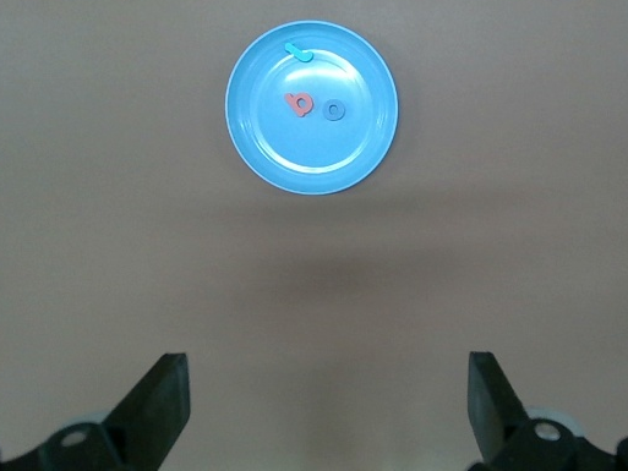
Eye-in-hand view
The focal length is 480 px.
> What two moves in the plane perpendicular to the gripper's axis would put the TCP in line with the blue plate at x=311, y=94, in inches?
1.9 inches to the left, 5.1 inches up
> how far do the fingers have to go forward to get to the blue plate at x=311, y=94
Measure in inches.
16.0 inches
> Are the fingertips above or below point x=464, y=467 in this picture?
above
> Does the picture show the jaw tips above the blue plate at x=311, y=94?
no
